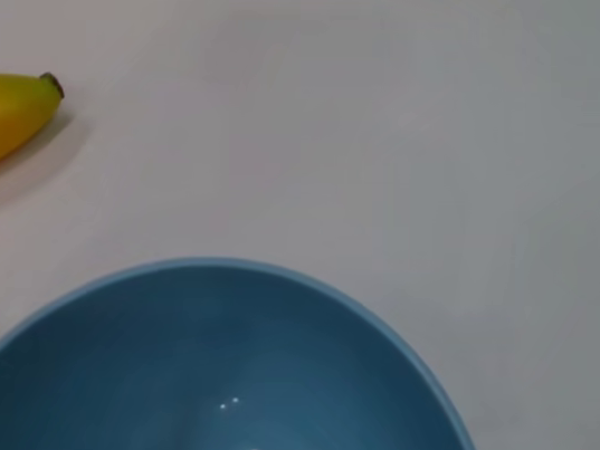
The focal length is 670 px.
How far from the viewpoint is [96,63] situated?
0.32 metres

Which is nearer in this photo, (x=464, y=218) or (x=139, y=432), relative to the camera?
(x=139, y=432)

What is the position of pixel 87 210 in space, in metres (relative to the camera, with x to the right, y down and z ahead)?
(-0.087, -0.006, 0.280)

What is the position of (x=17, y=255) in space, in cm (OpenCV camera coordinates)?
(-11.2, 1.2, 27.1)

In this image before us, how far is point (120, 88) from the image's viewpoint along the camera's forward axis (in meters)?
0.31

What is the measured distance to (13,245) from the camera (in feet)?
0.90

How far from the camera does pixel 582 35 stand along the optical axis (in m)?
0.32

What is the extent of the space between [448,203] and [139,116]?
0.14 metres

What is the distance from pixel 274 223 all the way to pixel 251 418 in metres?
0.08

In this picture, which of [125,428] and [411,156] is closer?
[125,428]

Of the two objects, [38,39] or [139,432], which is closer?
[139,432]

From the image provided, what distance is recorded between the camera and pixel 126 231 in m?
0.27

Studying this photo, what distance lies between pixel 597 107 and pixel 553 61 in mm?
31

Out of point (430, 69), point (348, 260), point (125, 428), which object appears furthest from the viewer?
point (430, 69)

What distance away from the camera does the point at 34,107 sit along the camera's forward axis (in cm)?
28.3

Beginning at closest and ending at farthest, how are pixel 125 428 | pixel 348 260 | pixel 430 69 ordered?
pixel 125 428 → pixel 348 260 → pixel 430 69

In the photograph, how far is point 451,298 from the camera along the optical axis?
0.25 meters

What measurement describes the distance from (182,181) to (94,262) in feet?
0.16

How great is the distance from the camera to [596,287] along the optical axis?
254 mm

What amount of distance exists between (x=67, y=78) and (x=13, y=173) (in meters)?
0.06

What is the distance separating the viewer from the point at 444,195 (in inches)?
10.89

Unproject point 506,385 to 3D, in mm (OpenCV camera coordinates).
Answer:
(72, 56, 237)

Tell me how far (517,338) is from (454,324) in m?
0.02
